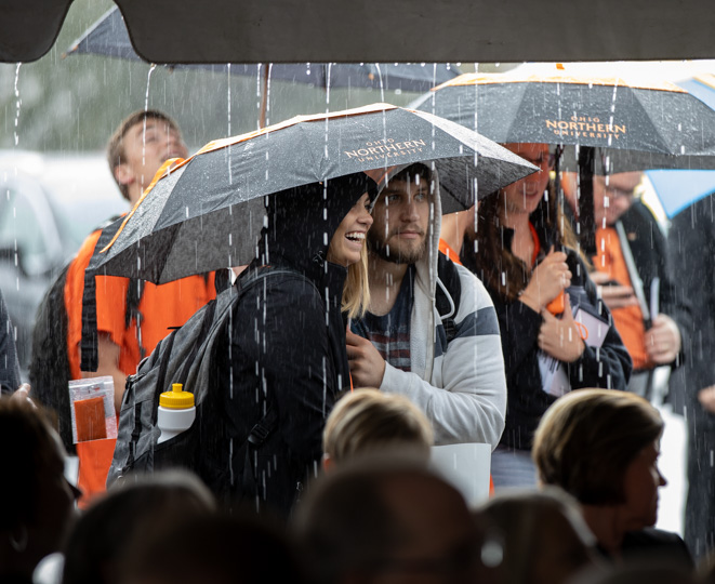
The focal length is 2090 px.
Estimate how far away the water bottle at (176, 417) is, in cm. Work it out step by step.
Opposite edges: (174, 383), (173, 437)
True size: about 16.8 cm
Size in the image = sqrt((174 - 173)^2 + (437 - 383)^2) = 54 px
Depth = focal length * true size / size in the image = 2090 * 16.8 / 54 = 650.2 cm
